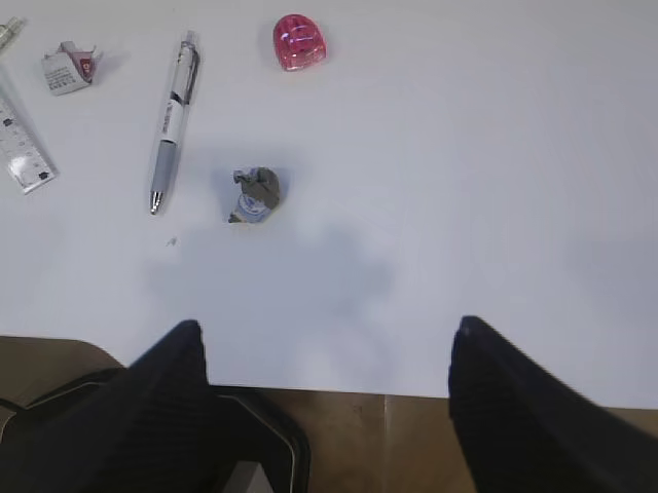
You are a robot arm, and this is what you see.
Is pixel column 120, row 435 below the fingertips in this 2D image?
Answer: Yes.
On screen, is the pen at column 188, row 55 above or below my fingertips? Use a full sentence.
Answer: The pen at column 188, row 55 appears above the fingertips in the photo.
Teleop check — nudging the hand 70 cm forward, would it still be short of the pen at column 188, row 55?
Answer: no
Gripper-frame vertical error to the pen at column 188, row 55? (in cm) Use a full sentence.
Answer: The up/down offset of the pen at column 188, row 55 from the tool axis, in the tool frame, is 3.1 cm up.
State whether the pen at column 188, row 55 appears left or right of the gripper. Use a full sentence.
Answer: To reach the pen at column 188, row 55, the hand has to go left.
